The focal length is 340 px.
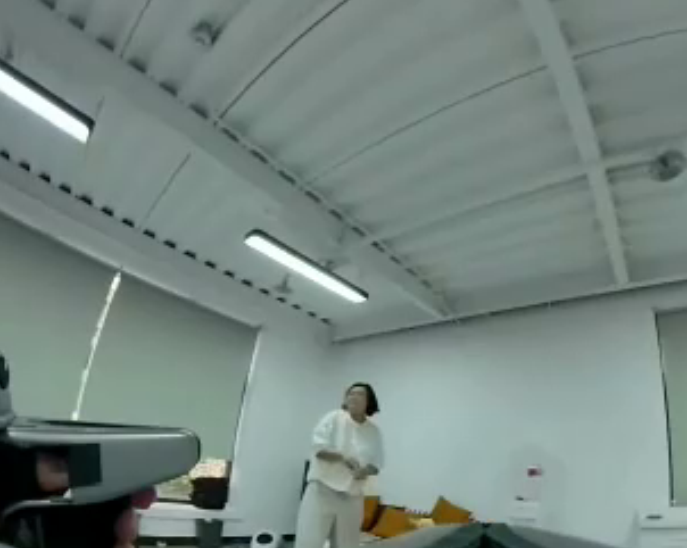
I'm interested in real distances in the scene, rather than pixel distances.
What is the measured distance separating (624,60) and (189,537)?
16.235 ft

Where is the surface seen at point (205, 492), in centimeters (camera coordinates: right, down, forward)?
(-165.6, 219.3, 342.5)

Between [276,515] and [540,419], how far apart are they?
129.62 inches

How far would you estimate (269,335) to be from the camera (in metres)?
4.45

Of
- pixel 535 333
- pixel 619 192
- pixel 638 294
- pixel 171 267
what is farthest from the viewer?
pixel 171 267

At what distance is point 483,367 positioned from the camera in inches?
121.31

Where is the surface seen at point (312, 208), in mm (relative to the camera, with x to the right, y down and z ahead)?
(-229, -477, 2677)

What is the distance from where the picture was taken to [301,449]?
417.2cm

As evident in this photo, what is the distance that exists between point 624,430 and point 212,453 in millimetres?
4218

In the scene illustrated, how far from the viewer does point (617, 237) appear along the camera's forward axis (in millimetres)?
1844

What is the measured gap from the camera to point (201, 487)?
135.39 inches

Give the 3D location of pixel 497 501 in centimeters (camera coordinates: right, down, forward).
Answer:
(120.2, 196.9, 233.8)

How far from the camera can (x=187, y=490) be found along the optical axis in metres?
3.43

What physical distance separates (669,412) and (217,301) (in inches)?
182.56

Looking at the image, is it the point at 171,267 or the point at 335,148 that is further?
the point at 171,267

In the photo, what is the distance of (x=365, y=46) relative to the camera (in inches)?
63.47

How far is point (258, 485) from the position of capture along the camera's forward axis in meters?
3.73

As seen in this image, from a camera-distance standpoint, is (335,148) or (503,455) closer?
(335,148)

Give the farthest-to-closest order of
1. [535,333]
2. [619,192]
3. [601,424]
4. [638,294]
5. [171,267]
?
[171,267] > [535,333] > [638,294] > [601,424] > [619,192]

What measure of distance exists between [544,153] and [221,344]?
3812mm

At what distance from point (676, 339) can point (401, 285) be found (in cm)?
252.1

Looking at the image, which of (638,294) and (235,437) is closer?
(638,294)

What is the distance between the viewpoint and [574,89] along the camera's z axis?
1.24m
